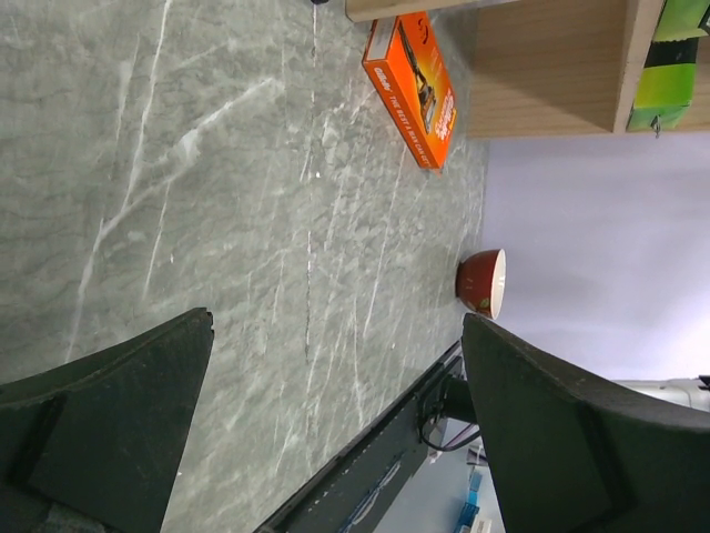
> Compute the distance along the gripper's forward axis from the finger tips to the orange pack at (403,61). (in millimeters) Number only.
310
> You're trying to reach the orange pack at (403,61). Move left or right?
right
